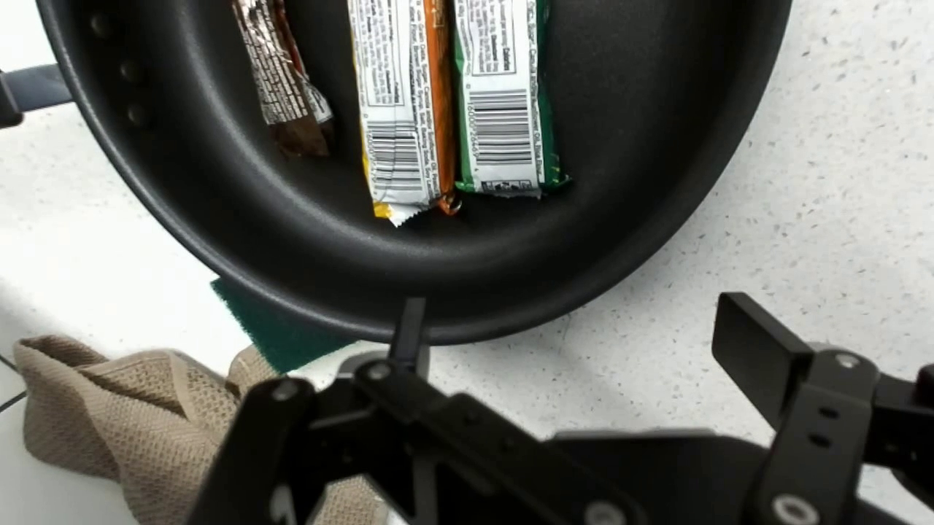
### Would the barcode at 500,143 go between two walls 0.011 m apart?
no

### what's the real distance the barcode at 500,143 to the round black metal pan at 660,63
Roughly 0.073 m.

